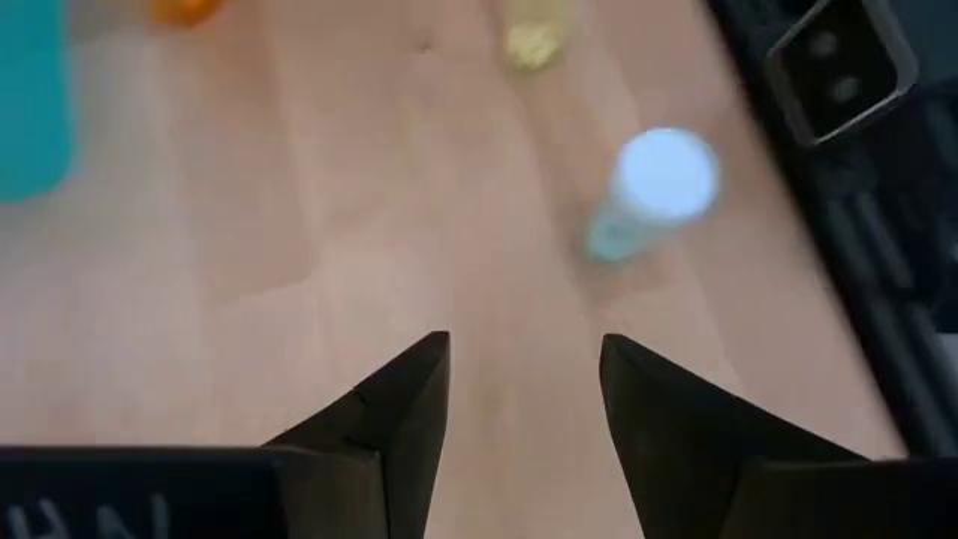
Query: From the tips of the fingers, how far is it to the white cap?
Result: roughly 66 mm
